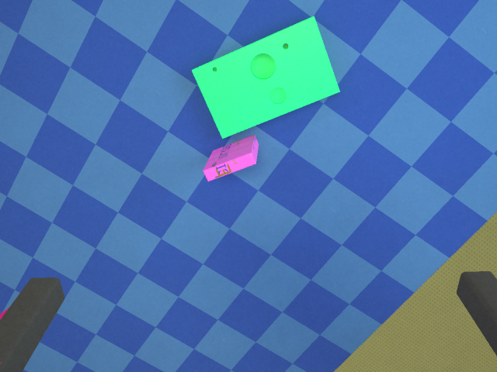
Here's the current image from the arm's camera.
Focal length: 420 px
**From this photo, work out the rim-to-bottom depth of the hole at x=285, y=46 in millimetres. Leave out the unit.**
8

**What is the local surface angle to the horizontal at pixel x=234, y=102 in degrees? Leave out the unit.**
0

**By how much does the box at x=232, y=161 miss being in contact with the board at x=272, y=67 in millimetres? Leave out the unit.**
10

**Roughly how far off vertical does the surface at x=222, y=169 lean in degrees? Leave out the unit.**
89

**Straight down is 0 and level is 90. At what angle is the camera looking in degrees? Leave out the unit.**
21

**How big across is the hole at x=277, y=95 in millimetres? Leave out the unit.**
16

